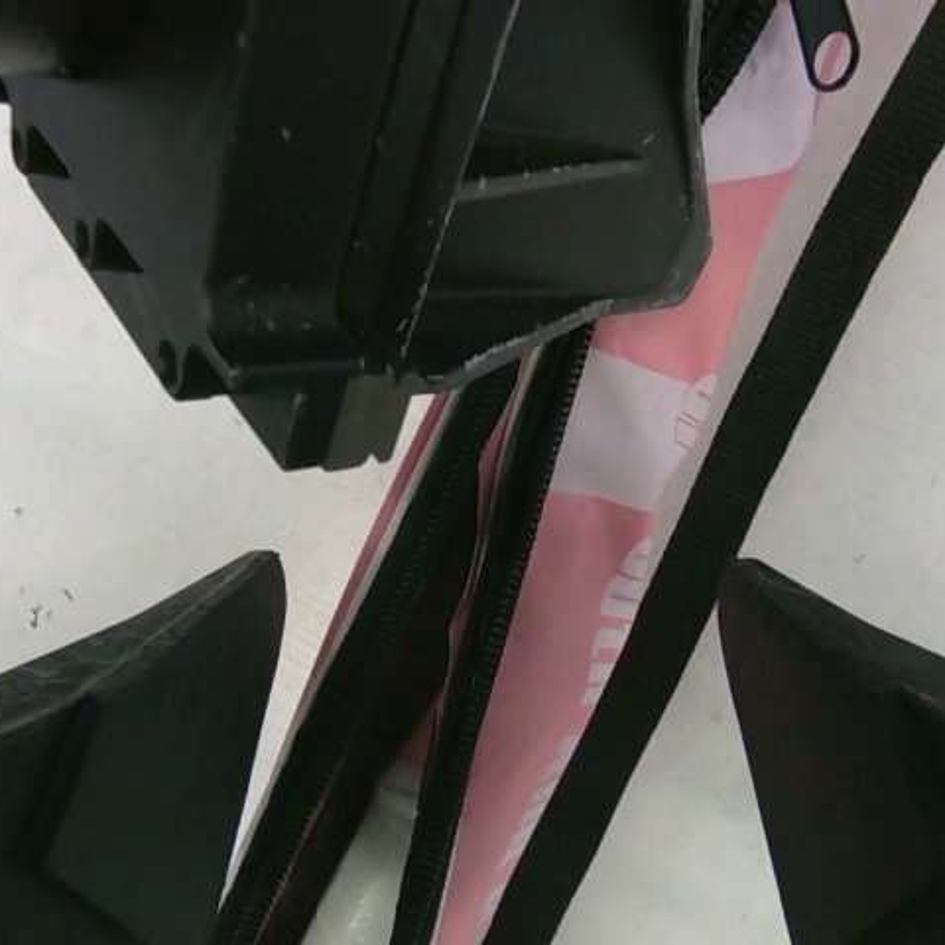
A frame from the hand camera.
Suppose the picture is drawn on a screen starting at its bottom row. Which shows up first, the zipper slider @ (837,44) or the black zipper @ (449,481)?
the black zipper
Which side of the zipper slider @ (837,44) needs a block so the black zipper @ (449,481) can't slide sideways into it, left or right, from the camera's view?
left
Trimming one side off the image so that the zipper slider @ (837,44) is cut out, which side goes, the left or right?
right
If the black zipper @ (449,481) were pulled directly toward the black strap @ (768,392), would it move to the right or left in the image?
right
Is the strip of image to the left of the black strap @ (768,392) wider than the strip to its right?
yes
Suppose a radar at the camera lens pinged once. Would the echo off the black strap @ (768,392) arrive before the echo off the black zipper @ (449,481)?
no
